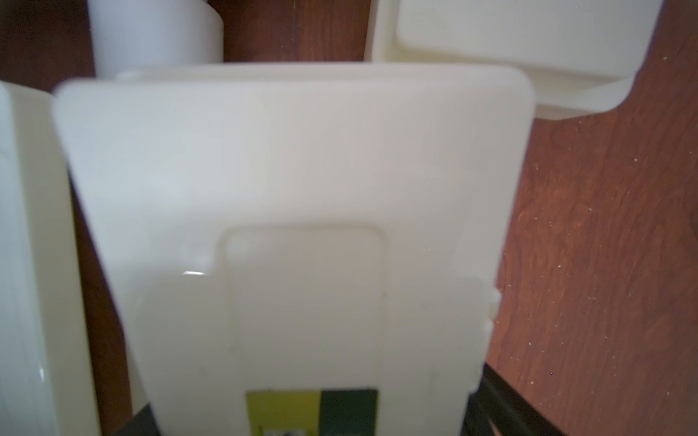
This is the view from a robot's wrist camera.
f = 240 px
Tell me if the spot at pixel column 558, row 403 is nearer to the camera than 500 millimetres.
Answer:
yes
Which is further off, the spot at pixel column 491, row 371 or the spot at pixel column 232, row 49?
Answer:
the spot at pixel column 232, row 49
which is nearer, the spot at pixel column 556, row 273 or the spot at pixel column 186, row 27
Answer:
the spot at pixel column 186, row 27
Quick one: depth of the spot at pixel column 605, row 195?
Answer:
about 176 millimetres
